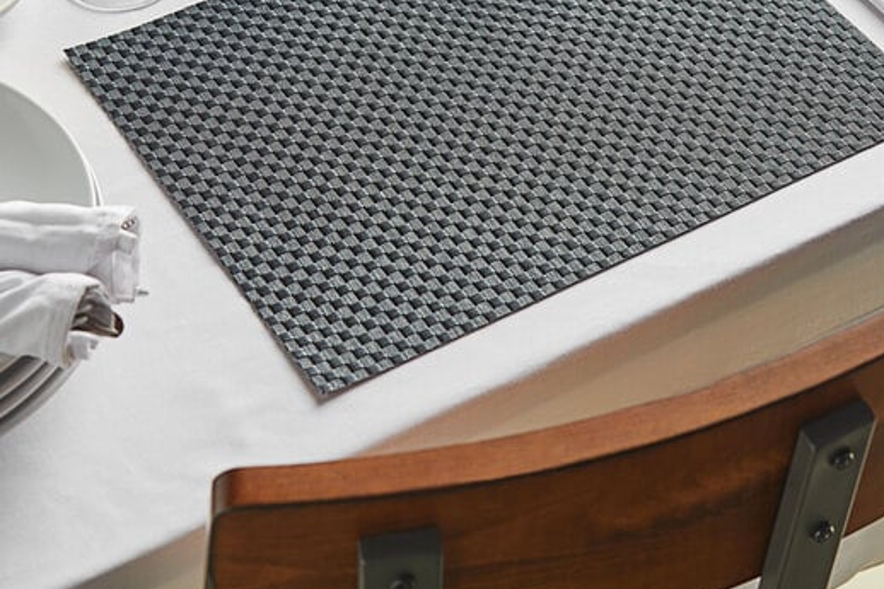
Has the spot at pixel (96, 427) got more than 1.7 metres of space between it and the camera? True or false?
false
From where this photo was taken, how far away is the black woven placemat at (492, 108)?
The depth is 1.34 metres.
distance the black woven placemat at (492, 108) and the spot at pixel (96, 427)
Roughly 0.28 metres.
I want to know how far the spot at pixel (265, 255) is from the camera.
Roughly 1.26 metres from the viewpoint.
For this image, determine the depth of the spot at pixel (828, 147).
The camera is 1.32 metres from the spot at pixel (828, 147).
How far away from the viewer does the spot at pixel (391, 144) sit?
I'd say 1.31 metres.
What is the distance between the spot at pixel (391, 144) and the spot at pixel (265, 255), measured point to point?
Looks like 0.10 metres.
